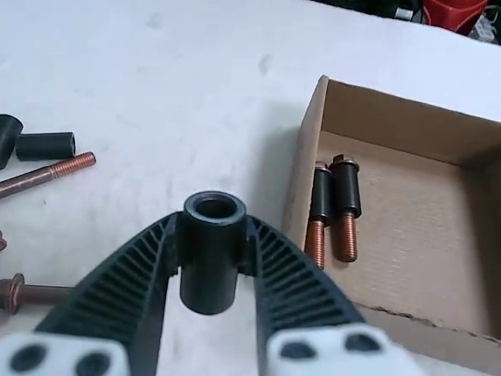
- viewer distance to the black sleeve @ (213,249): 12.3 centimeters
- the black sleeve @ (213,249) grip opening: 2.1 centimeters
